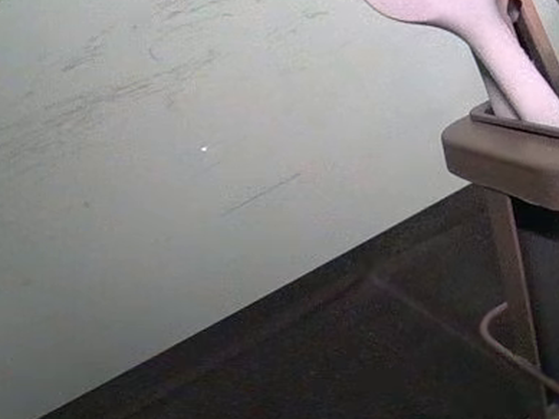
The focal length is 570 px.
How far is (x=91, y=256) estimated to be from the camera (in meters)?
0.673

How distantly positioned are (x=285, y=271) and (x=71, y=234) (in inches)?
11.73

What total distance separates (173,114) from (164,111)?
0.011m

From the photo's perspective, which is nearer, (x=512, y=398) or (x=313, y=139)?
(x=512, y=398)

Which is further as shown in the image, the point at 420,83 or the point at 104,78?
the point at 420,83

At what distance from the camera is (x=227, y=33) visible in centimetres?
66.8

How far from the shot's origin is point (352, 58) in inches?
29.31

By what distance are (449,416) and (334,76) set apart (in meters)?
0.524

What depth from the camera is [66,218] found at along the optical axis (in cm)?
64.8

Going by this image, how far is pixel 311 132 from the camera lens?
0.750 m

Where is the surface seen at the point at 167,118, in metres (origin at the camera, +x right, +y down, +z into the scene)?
(-0.133, -0.108, 0.665)

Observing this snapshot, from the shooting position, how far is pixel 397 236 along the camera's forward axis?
0.446m

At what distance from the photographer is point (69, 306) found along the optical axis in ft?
2.230

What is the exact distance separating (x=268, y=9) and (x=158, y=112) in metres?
0.179

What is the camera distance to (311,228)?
0.795 meters

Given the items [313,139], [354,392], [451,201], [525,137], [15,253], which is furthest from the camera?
[313,139]

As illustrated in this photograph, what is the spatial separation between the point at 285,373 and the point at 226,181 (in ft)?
1.295

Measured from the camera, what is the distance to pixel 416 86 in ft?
2.614

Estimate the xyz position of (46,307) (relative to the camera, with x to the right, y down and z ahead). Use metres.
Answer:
(-0.286, 0.121, 0.668)

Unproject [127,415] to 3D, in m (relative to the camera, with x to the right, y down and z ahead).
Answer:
(-0.102, 0.138, 0.366)

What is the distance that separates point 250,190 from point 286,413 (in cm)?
43.6

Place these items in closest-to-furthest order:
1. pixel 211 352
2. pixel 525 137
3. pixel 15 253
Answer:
pixel 525 137 → pixel 211 352 → pixel 15 253
